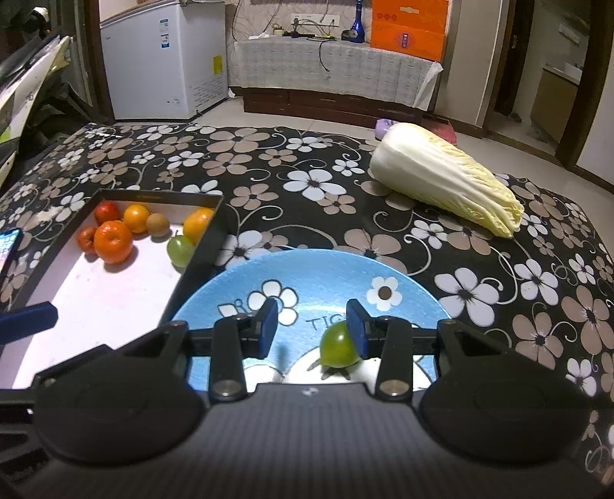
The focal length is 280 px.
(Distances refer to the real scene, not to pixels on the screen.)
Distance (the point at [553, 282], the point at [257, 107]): 186.7 centimeters.
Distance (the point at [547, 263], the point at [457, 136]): 179.8 centimeters.
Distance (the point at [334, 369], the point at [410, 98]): 161.8 centimeters.
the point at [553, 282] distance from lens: 24.5 centimeters.
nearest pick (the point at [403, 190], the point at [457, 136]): The point at [403, 190].
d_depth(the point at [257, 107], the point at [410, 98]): 31.5 centimeters.
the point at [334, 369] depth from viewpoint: 18.2 centimeters.
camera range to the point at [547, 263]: 26.8 centimeters.
